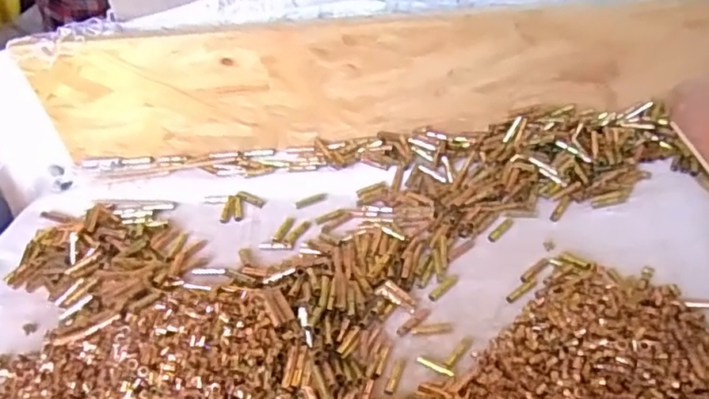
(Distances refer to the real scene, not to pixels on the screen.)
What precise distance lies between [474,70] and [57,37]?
50.8 centimetres

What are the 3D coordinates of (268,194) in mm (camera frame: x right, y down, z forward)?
(-115, -7, 800)

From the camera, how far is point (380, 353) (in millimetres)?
590

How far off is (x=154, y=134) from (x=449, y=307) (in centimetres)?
46.4

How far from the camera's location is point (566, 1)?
27.18 inches

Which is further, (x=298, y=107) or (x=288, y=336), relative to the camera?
(x=298, y=107)

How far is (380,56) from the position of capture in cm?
74.1

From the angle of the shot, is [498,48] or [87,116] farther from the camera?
[87,116]

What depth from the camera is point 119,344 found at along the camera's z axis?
0.603m

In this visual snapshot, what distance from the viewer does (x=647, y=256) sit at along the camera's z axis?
2.176ft

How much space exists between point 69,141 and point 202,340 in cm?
42.2

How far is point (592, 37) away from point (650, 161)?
0.559 ft

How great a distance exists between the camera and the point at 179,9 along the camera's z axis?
73.5 cm

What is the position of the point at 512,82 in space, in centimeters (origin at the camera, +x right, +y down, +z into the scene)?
(20.4, -15.0, 76.9)

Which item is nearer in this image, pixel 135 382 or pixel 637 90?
pixel 135 382

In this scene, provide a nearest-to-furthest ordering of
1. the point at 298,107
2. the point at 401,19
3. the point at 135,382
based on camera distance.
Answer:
the point at 135,382 < the point at 401,19 < the point at 298,107

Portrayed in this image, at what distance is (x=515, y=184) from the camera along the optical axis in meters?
0.742

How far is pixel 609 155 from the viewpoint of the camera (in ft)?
2.466

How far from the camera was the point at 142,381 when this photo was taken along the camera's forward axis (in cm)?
55.7

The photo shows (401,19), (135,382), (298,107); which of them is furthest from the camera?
(298,107)

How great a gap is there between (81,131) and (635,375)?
0.731m

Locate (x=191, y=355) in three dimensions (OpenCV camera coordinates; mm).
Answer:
(-152, 146, 558)

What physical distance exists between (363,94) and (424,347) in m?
0.346
